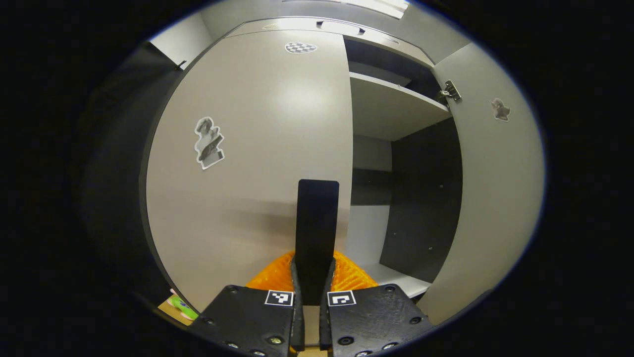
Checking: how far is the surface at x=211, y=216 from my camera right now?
Approx. 124 millimetres
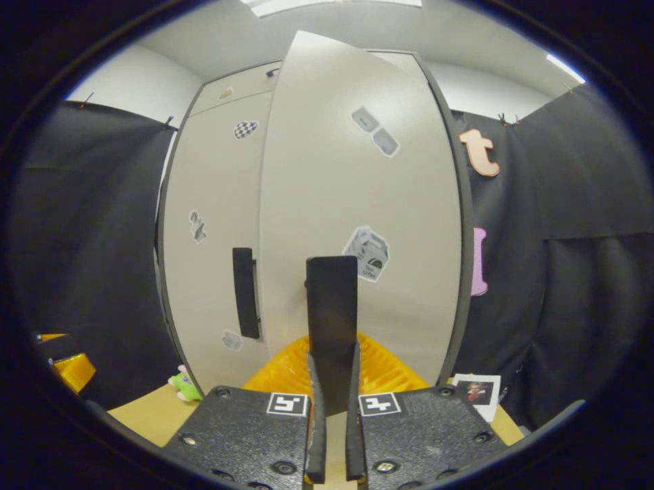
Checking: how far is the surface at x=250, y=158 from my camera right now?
Approx. 307 millimetres
